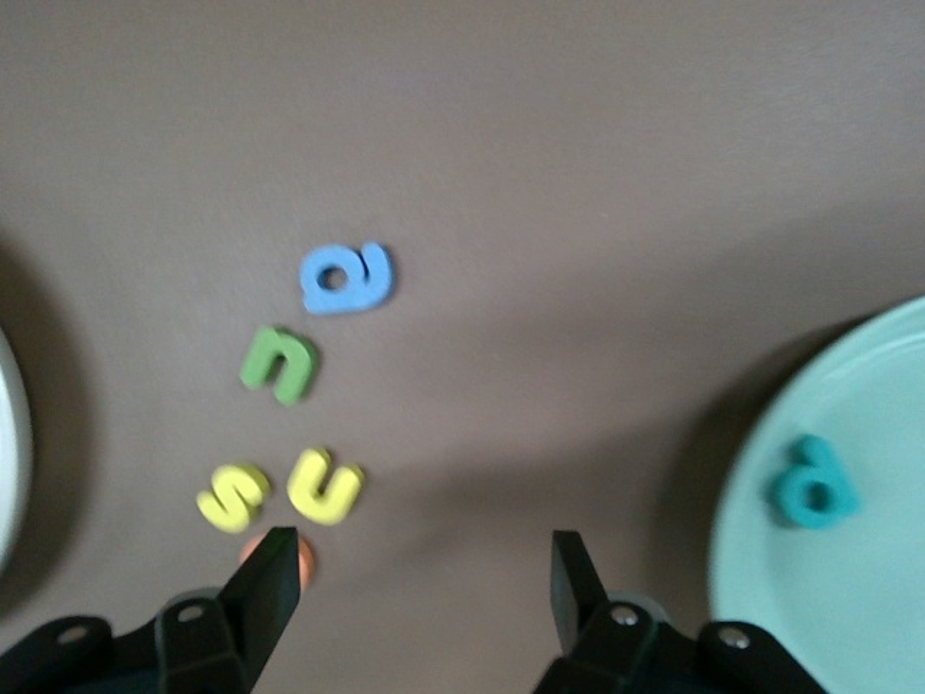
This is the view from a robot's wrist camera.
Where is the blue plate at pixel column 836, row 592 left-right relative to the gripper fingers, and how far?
14.8 centimeters to the right.
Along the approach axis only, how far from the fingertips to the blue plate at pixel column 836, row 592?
3.6 centimeters.
